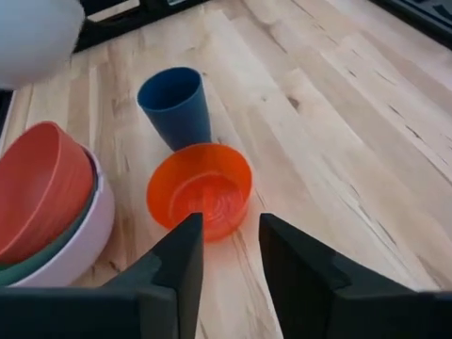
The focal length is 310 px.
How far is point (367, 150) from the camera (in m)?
0.355
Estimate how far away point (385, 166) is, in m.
0.337
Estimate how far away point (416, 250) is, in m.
0.278
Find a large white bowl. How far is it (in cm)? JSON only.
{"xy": [63, 268], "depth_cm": 27.7}
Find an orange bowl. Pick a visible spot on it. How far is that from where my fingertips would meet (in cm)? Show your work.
Where the fingertips would meet: pixel (231, 224), depth ≈ 10.9 cm
Orange bowl: pixel (201, 180), depth ≈ 38.9 cm
Ahead = object depth − fingertip depth = 38.9 − 10.9 = 28.0 cm
Right of the fingertips ≈ -1.0 cm
Down from the fingertips ≈ -0.8 cm
Distance = √(ahead² + right² + down²) = √(28.0² + (-1.0)² + (-0.8)²) = 28.0 cm
